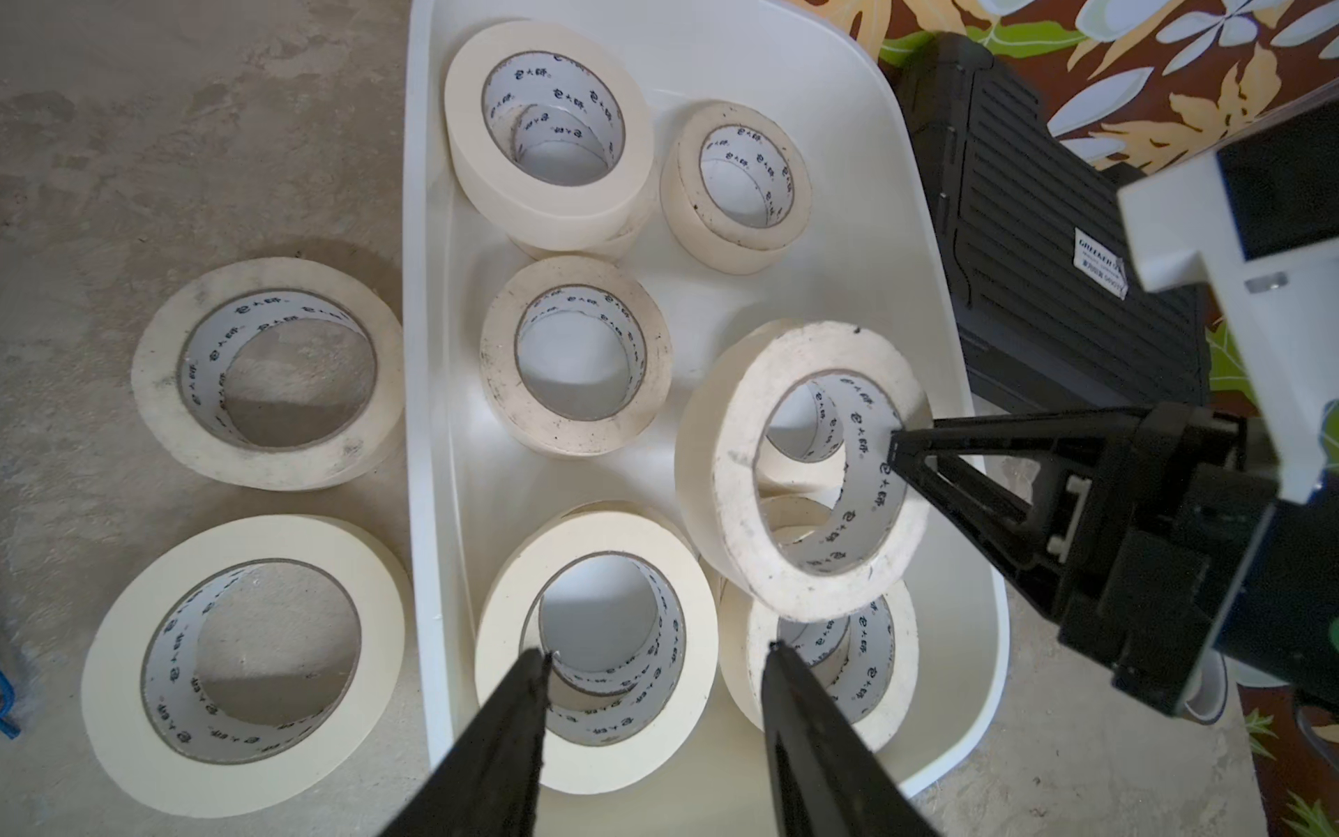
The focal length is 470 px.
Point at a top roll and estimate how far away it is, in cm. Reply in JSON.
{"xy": [537, 94], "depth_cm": 29.5}
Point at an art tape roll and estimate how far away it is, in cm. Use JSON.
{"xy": [197, 762], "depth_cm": 19.8}
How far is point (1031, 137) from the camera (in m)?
0.422
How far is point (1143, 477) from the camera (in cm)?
13.6
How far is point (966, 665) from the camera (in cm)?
29.0
